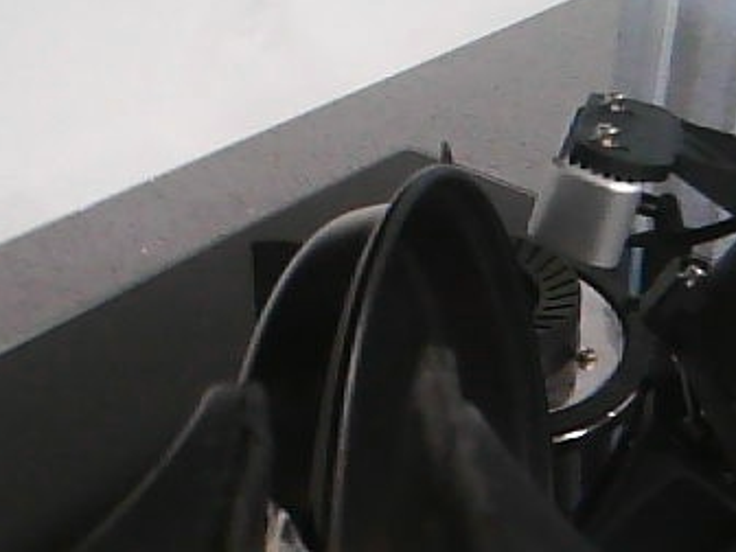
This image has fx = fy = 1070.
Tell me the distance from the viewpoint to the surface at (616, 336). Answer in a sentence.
The picture puts the surface at (616, 336) at a depth of 54.5 cm.
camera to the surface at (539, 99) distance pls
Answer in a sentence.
Along the camera's viewing axis, the surface at (539, 99) is 84.8 cm out.
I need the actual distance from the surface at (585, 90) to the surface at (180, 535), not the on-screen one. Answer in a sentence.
The straight-line distance between the surface at (585, 90) and the surface at (180, 535) is 81.7 cm.
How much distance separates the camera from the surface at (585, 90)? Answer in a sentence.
In camera coordinates, the surface at (585, 90) has a depth of 86.3 cm.
